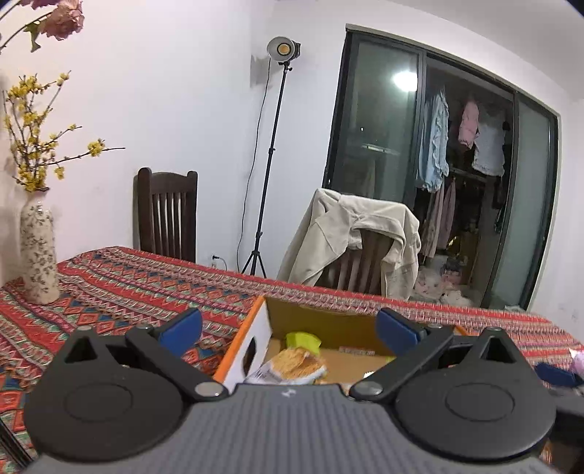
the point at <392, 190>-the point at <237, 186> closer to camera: point at <237, 186>
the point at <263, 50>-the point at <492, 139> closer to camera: point at <263, 50>
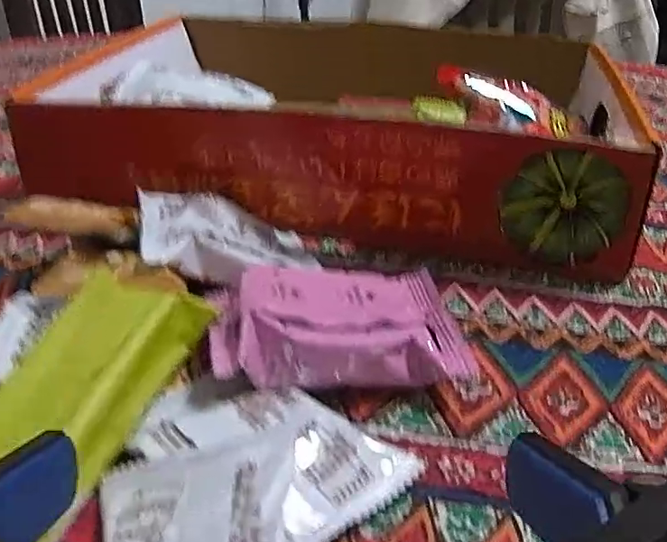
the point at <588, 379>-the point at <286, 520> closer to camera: point at <286, 520>
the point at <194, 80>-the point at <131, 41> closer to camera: point at <194, 80>
